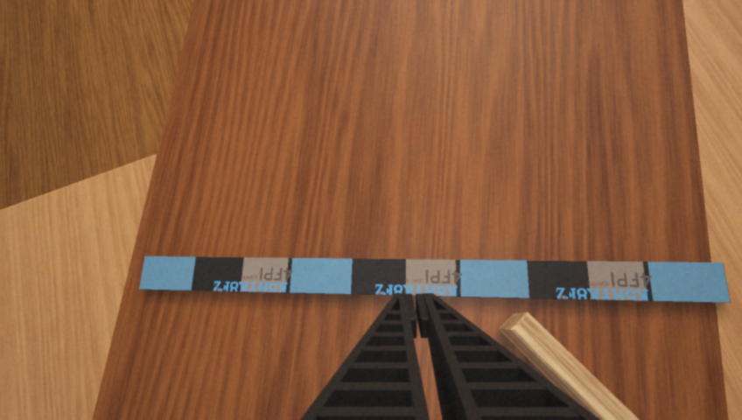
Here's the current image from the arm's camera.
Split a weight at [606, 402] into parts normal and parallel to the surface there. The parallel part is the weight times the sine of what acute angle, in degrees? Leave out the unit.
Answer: 0
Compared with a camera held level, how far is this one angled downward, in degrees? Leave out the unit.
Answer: 73
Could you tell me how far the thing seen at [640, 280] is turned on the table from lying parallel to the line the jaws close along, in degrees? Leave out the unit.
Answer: 2
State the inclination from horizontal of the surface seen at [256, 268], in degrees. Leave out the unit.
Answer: 0
